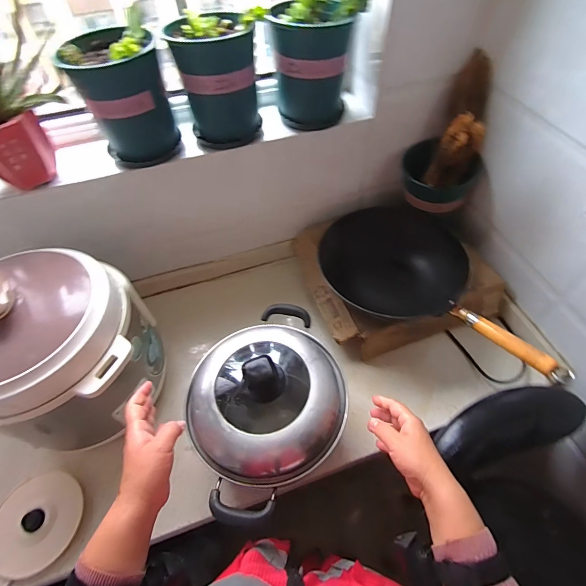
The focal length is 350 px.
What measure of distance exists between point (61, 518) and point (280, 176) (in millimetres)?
855

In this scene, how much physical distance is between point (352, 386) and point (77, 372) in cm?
49.7

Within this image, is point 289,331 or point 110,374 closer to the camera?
point 110,374

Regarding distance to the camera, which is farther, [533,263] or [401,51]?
[533,263]

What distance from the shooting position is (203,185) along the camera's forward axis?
0.88m

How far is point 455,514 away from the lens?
38.8cm

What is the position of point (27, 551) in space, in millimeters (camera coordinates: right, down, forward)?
(-448, 437, 597)

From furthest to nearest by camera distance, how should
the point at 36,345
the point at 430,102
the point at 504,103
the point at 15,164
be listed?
the point at 430,102
the point at 504,103
the point at 15,164
the point at 36,345

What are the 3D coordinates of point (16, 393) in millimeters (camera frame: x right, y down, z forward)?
(-372, 135, 476)

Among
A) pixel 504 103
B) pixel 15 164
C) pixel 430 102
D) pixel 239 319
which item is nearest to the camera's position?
pixel 15 164

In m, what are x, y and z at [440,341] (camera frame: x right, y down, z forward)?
(0.338, 0.111, 0.793)

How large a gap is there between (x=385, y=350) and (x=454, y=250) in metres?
0.26

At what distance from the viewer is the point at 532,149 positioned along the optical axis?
630mm

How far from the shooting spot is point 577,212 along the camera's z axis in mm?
588

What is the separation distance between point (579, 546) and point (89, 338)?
3.289 ft

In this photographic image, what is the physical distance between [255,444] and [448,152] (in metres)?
0.57

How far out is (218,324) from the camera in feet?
2.93

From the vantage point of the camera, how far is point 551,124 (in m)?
0.58

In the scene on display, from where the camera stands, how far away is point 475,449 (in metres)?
0.61

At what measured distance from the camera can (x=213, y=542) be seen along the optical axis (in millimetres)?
978

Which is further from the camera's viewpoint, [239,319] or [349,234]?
[239,319]

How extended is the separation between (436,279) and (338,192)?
1.214 feet

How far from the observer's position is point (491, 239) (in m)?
0.80
